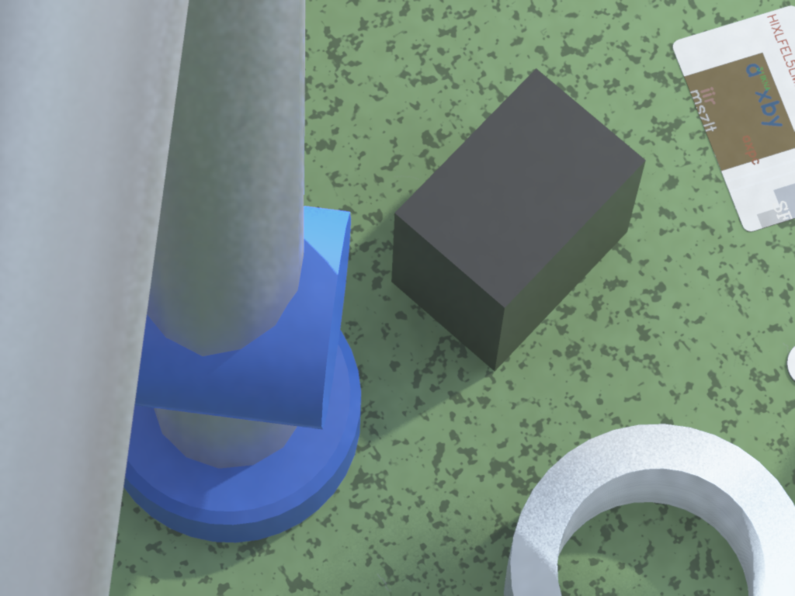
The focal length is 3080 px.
Input: What's the camera's distance to the block at <515, 219>?
Output: 1132 mm from the camera.
Input: What's the range from the camera to the point at <660, 36>?
Output: I'd say 1241 mm.
Input: Pick the nearer of the point at <345, 325> and the point at <27, 154>.
Output: The closer one is the point at <27, 154>.
